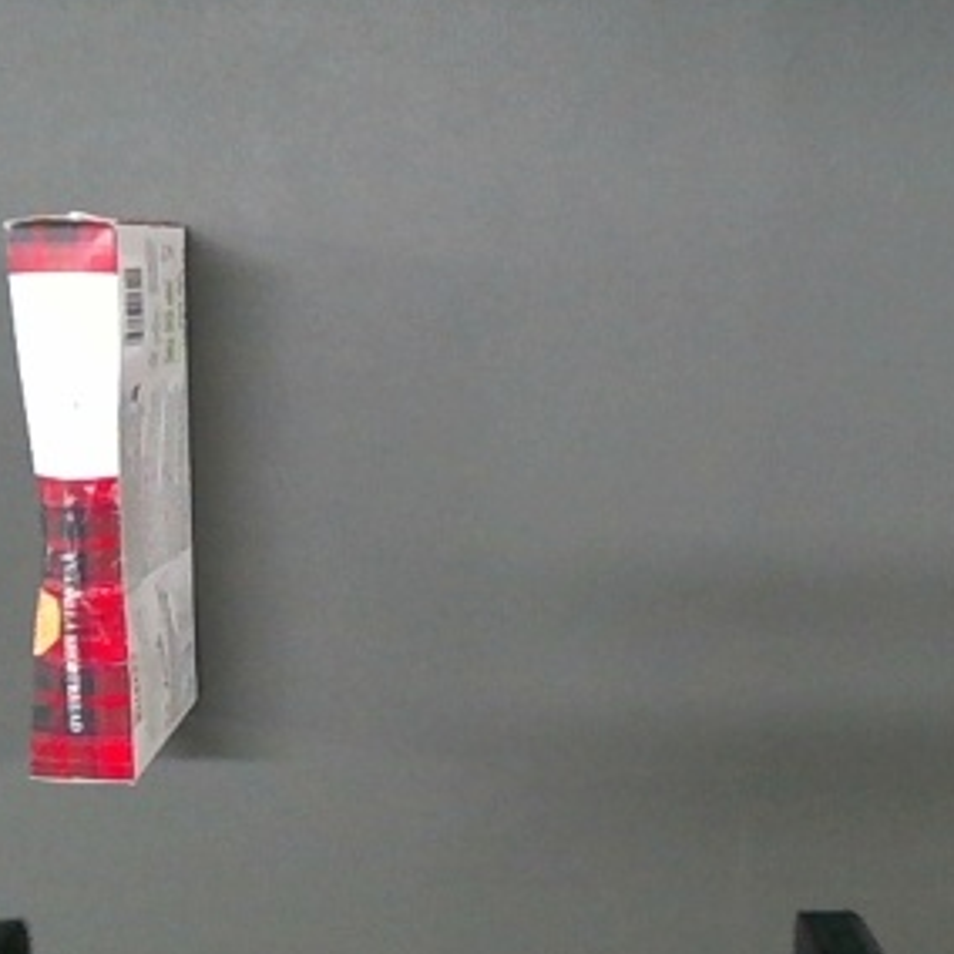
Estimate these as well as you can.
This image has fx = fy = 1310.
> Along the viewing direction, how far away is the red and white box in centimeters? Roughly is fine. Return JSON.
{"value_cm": 44}
